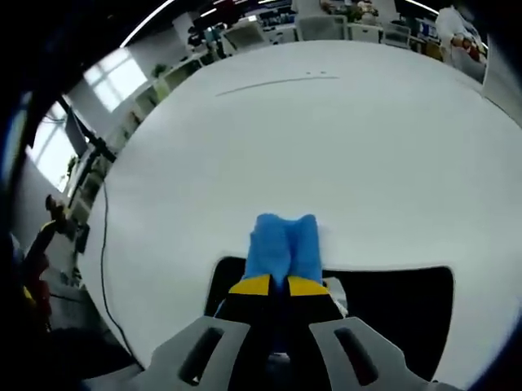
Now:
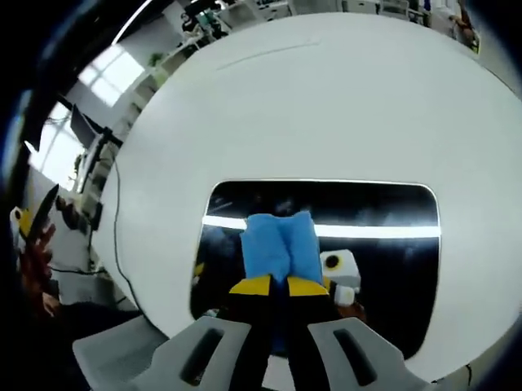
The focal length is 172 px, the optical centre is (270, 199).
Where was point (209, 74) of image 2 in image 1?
[211, 99]
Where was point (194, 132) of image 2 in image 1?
[192, 174]
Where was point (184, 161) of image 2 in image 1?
[180, 212]
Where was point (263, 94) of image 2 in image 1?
[275, 138]
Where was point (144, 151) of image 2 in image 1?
[135, 181]
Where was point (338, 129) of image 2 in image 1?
[366, 200]
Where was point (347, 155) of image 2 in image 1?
[376, 236]
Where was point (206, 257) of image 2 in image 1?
hidden
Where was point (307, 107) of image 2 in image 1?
[331, 166]
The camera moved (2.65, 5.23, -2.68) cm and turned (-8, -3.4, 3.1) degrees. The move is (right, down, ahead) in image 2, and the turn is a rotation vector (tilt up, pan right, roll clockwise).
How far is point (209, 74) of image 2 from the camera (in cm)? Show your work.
In image 1: (211, 99)
Lens distortion: too large to triangulate
Depth ≈ 37.5 cm
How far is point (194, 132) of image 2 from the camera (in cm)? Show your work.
In image 1: (192, 174)
Lens distortion: too large to triangulate
Depth ≈ 25.8 cm
